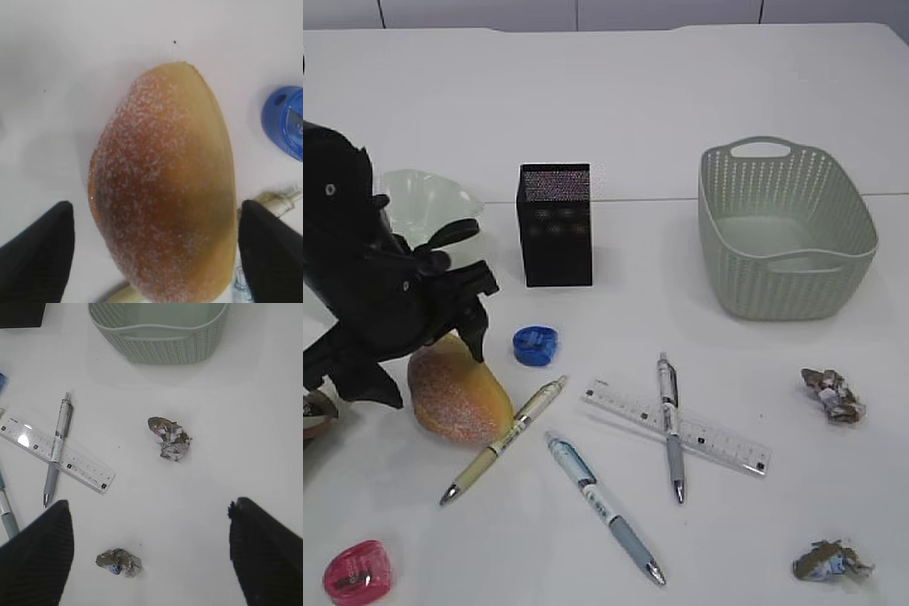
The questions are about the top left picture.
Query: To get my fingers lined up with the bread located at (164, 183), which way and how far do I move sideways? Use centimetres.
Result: Right by 0.2 centimeters
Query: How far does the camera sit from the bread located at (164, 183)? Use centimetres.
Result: Around 10.4 centimeters
